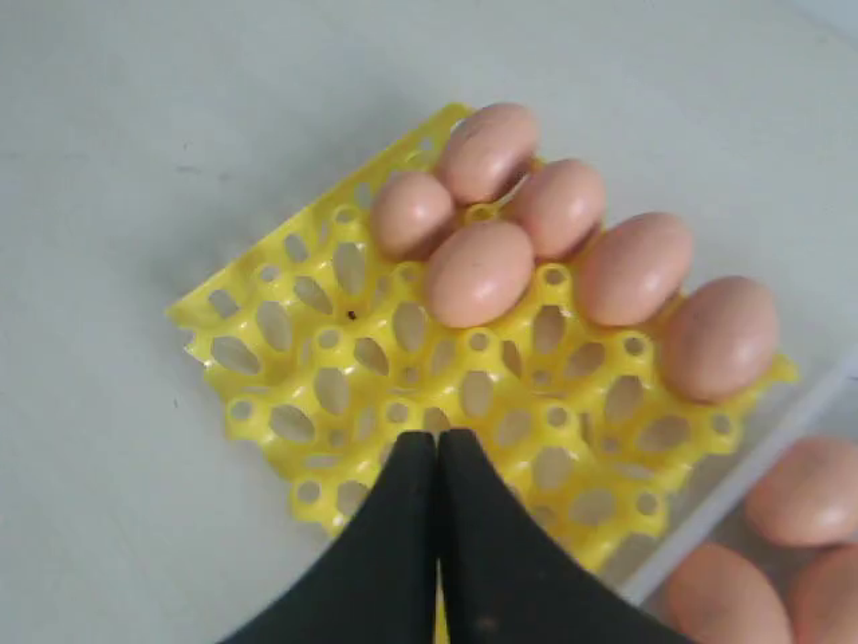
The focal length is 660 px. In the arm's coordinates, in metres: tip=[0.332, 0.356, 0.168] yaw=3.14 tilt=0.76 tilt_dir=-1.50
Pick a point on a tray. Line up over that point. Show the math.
Tray: at (310, 389)
Going straight down, the gripper lands at: (450, 541)
Gap right in the image: about -0.060 m
Gap up in the image: about 0.059 m
Image right, in the arm's axes = (cos(yaw), sin(yaw)) = (cos(3.14), sin(3.14)) = (-1.000, 0.002)
Image up, in the arm's axes = (-sin(yaw), cos(yaw)) = (-0.002, -1.000)
Move = gap right * image right + gap up * image up = -0.060 * (-1.000, 0.002) + 0.059 * (-0.002, -1.000) = (0.060, -0.059) m
Target = tip + move = (0.332, 0.356) + (0.060, -0.059) = (0.392, 0.297) m
Distance to move = sqrt(0.060^2 + (-0.059)^2) = 0.084 m
Lined up before moving (within 0.02 m)? 0.084 >= 0.02, so no
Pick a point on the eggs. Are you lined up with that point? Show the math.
Eggs: at (480, 273)
Going straight down, the gripper lands at: (450, 541)
Gap right in the image: about 0.014 m
Gap up in the image: about 0.102 m
Image right, in the arm's axes = (cos(yaw), sin(yaw)) = (cos(3.14), sin(3.14)) = (-1.000, 0.002)
Image up, in the arm's axes = (-sin(yaw), cos(yaw)) = (-0.002, -1.000)
Move = gap right * image right + gap up * image up = 0.014 * (-1.000, 0.002) + 0.102 * (-0.002, -1.000) = (-0.014, -0.102) m
Target = tip + move = (0.332, 0.356) + (-0.014, -0.102) = (0.318, 0.254) m
Distance to move = sqrt((-0.014)^2 + (-0.102)^2) = 0.103 m
Lined up (within 0.02 m)? 0.103 >= 0.02, so no
